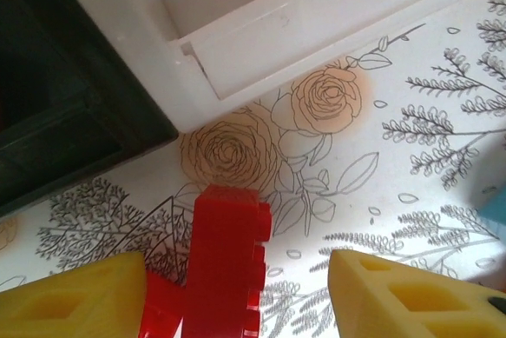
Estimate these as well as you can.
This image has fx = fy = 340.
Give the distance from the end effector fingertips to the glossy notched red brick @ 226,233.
That's about 0.9 cm.

